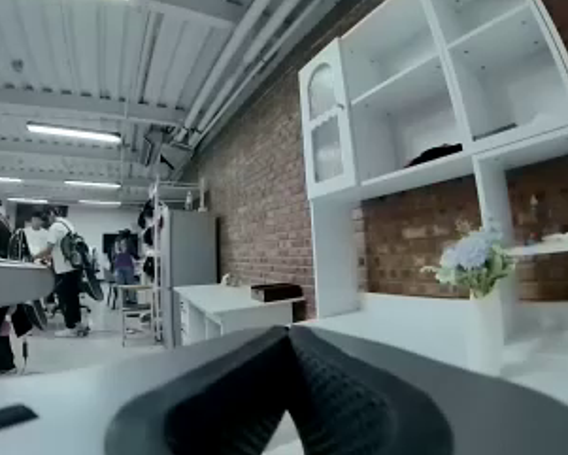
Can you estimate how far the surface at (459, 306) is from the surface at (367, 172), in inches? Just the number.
22.2
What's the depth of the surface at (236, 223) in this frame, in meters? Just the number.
2.662
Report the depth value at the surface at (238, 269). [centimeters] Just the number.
261.9
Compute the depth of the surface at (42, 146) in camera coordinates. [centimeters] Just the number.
348.9
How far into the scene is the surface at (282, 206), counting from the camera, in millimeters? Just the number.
1971
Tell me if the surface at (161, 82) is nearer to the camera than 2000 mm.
No.
